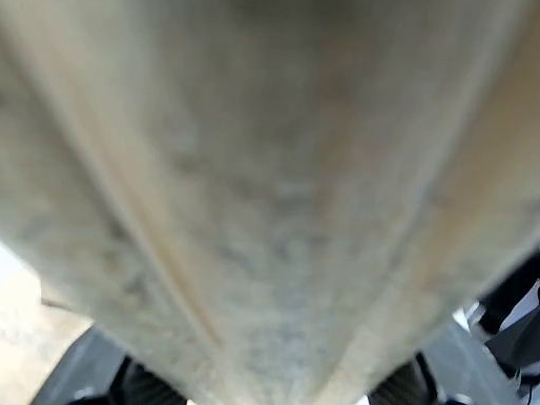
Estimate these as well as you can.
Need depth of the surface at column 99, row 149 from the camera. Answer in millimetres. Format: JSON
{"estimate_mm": 37}

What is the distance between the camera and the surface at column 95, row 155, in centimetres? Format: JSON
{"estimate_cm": 4}

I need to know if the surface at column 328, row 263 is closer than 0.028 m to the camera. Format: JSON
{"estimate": false}

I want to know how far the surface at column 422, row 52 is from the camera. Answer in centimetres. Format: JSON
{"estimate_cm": 3}

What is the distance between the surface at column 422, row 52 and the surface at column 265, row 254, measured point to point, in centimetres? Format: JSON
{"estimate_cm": 3}

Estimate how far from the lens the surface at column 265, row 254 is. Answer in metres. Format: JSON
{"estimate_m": 0.04}

